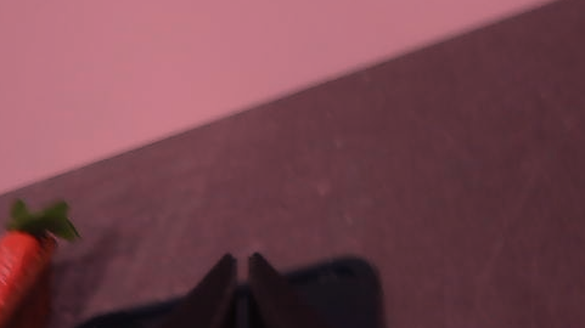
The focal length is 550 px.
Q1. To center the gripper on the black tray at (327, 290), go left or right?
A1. right

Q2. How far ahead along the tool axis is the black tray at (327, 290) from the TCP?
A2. 8.8 inches

